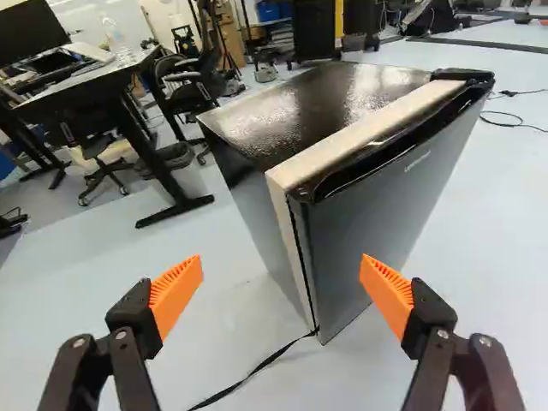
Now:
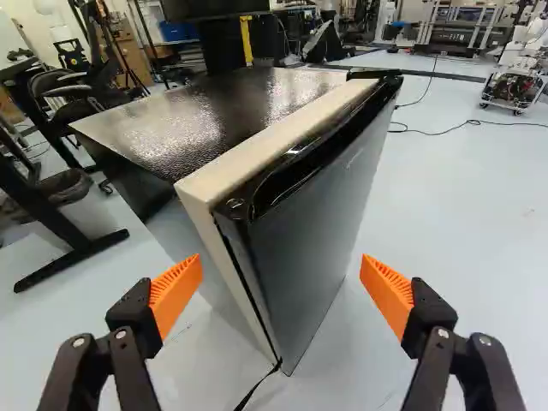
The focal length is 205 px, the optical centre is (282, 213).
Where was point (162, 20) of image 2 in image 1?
[259, 1]
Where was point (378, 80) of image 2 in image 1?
[464, 82]
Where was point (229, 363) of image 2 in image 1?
[275, 319]
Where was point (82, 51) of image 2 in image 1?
[192, 37]
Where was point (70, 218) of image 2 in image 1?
[177, 180]
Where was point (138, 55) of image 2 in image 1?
[235, 37]
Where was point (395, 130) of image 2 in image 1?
[505, 123]
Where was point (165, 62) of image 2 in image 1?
[258, 43]
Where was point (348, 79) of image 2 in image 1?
[431, 79]
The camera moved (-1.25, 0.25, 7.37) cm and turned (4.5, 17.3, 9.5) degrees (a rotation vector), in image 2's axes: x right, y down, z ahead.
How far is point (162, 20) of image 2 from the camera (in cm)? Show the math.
In image 1: (259, 1)
Lens distortion: small
Corrected for the turn = (259, 1) rotated by (-4.5, -17.3, -9.5) degrees = (161, 24)
Disparity in y = 24 - 20 = 4 px, too small to triangulate
Estimated depth ≈ 347.6 cm
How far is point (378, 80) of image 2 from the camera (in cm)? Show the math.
In image 1: (464, 82)
Lens distortion: too large to triangulate
Estimated depth ≈ 38.5 cm
